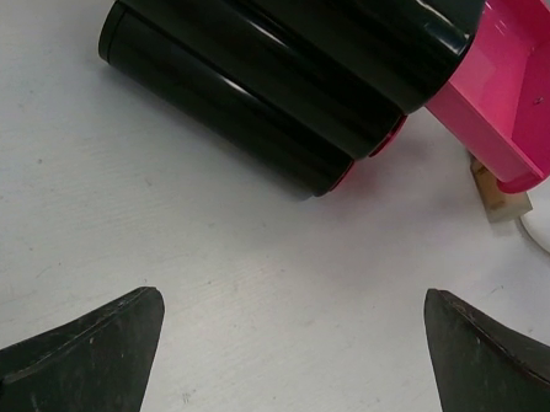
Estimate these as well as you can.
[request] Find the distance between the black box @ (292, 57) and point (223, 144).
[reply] 11.7 cm.
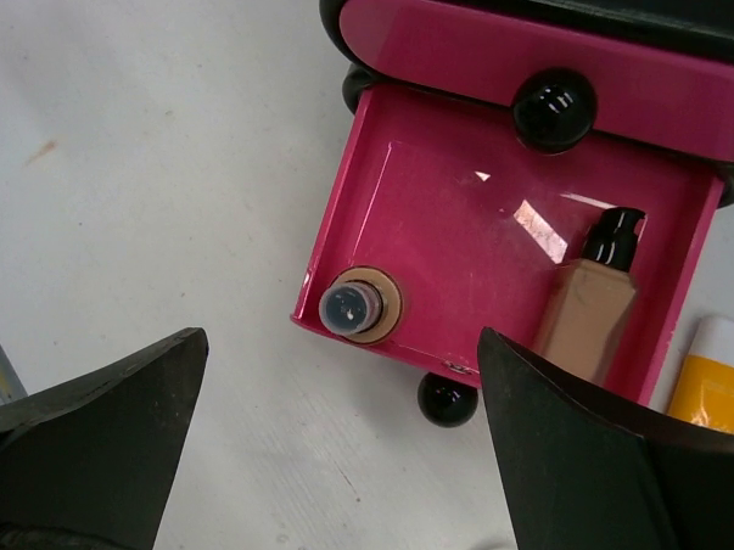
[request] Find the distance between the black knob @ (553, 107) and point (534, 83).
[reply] 1.2 cm.
